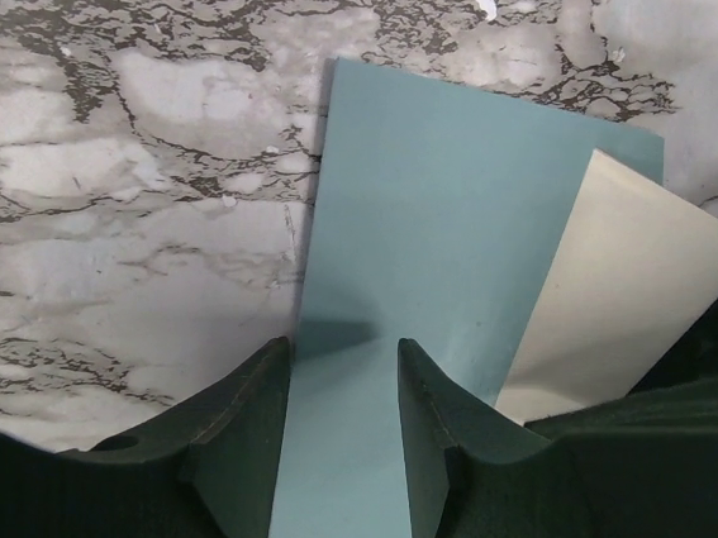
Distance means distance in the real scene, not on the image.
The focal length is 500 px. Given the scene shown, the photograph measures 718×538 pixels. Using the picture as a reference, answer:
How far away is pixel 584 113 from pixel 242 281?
4.94 inches

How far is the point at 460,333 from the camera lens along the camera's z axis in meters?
0.17

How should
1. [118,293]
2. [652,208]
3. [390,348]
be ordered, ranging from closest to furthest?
[118,293] → [390,348] → [652,208]

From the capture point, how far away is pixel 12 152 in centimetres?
11.1

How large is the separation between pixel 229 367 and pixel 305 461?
0.153 feet

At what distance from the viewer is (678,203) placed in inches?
7.66

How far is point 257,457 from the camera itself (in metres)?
0.10

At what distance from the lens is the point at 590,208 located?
0.18 metres

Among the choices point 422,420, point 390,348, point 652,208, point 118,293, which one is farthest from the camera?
point 652,208

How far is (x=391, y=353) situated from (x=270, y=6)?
4.24 inches

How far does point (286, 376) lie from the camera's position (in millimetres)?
140

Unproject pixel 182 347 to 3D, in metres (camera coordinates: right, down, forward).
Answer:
(-0.050, 0.022, 0.140)

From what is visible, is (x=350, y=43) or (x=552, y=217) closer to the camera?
(x=350, y=43)

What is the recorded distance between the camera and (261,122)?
0.424 ft

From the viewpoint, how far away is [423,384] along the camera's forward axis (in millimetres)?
104

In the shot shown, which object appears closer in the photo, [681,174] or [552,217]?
[552,217]

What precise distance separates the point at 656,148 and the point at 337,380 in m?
0.15

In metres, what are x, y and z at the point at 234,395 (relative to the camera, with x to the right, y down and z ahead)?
(-0.025, 0.025, 0.098)

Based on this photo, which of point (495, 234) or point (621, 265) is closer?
point (495, 234)

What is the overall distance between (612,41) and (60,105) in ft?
0.53

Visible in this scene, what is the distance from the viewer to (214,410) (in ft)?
0.29

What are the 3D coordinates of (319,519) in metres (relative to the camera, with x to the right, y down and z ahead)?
(-0.014, 0.092, 0.179)

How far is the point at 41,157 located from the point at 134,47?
3.3cm
